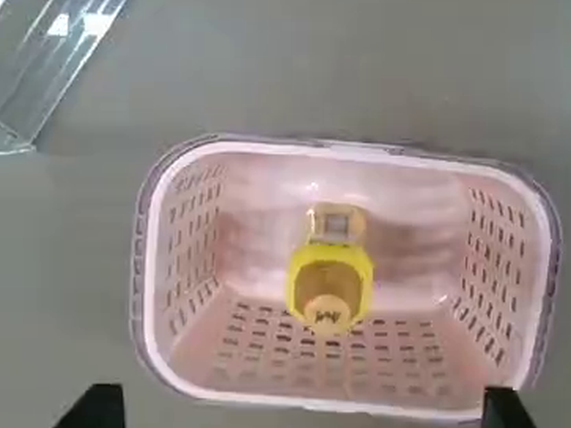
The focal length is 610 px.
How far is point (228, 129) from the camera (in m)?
0.58
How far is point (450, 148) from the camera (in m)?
0.59
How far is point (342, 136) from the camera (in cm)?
58.7
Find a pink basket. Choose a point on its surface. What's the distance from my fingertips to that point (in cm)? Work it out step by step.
Where the fingertips would meet: pixel (306, 395), depth ≈ 15.6 cm
Pink basket: pixel (464, 232), depth ≈ 58.5 cm
Forward = object depth − fingertip depth = 58.5 − 15.6 = 42.9 cm
Right of the fingertips ≈ 12.8 cm
Down from the fingertips ≈ -1.8 cm
Straight-line distance = √(forward² + right² + down²) = √(42.9² + 12.8² + (-1.8)²) = 44.8 cm
